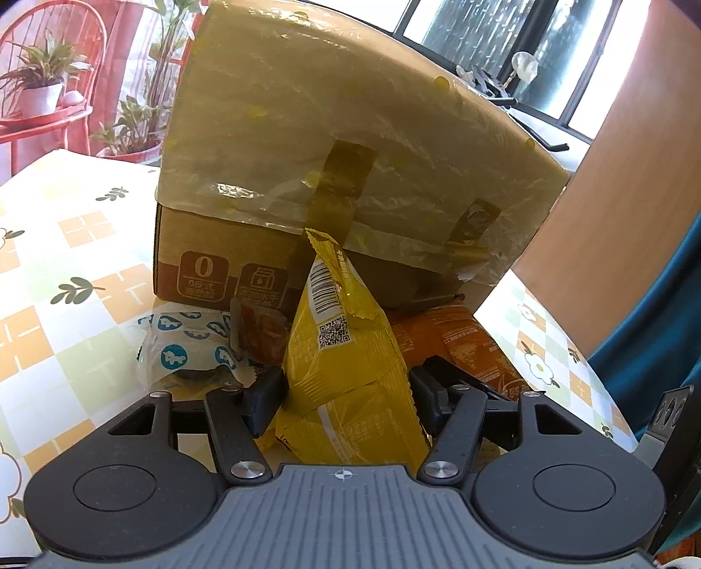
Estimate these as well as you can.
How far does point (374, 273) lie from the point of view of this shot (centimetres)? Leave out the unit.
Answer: 24
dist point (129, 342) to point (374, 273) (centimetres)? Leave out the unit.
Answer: 18
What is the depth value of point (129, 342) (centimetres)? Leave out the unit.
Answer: 19
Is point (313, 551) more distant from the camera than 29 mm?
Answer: Yes.
